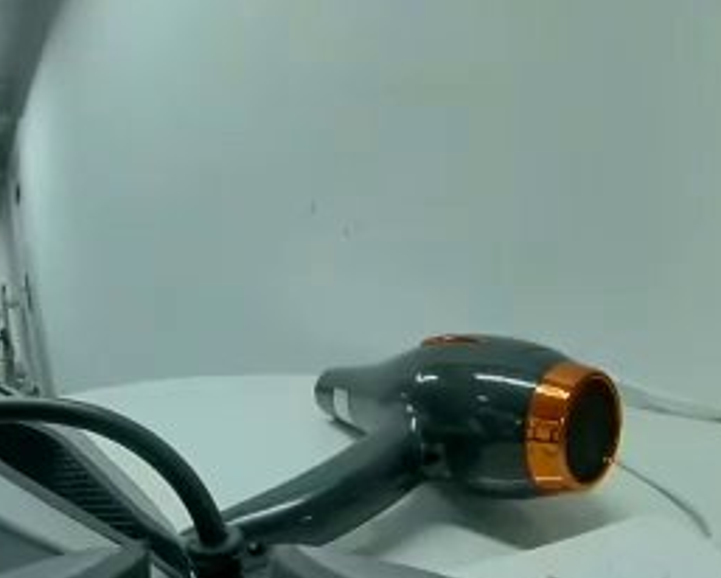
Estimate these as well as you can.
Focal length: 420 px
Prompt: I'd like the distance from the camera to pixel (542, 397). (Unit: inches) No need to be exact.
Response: Approx. 7 in

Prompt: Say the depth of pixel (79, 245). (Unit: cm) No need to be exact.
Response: Approx. 152 cm

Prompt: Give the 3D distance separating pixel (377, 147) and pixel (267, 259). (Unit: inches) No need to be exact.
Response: Approx. 11 in

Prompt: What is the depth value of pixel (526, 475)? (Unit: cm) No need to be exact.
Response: Approx. 19 cm

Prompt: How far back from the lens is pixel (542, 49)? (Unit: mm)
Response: Approx. 397 mm

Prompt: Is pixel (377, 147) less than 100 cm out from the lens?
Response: Yes

